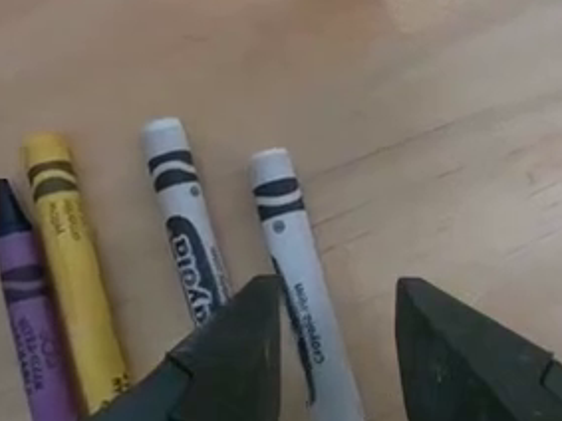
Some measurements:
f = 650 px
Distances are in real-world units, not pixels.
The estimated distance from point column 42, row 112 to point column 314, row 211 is 6.1 centimetres.
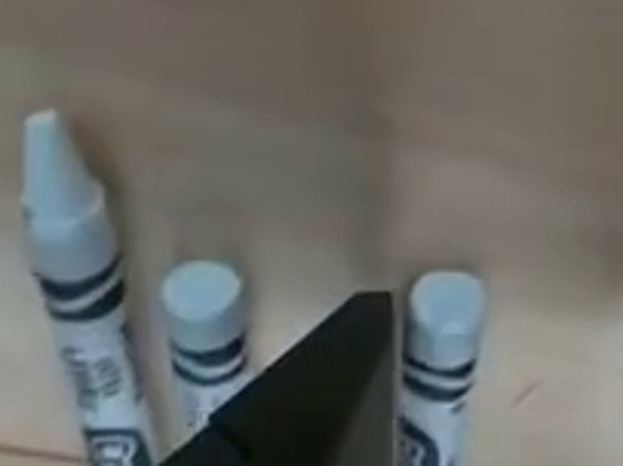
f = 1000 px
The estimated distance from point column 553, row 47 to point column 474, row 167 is 1.7 centimetres.
